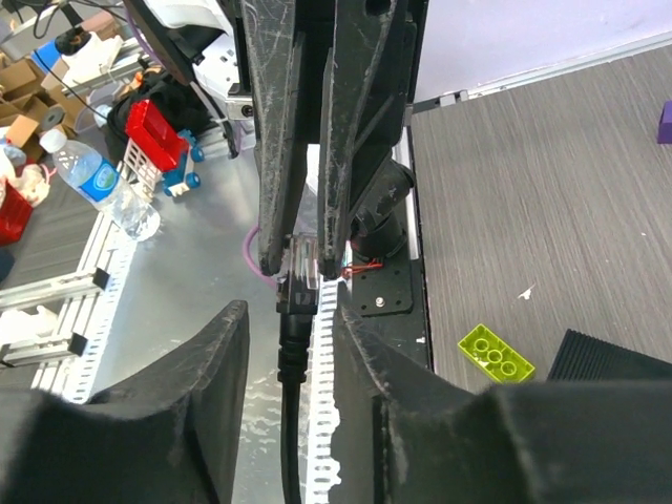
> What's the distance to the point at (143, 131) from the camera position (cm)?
about 68.3 centimeters
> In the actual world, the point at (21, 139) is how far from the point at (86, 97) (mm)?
about 2189 millimeters
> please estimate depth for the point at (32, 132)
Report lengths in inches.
about 116.0 inches
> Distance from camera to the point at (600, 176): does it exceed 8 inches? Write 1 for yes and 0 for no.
1
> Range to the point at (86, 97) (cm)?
about 121.0 centimeters
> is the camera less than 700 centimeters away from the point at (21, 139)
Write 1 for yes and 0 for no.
1
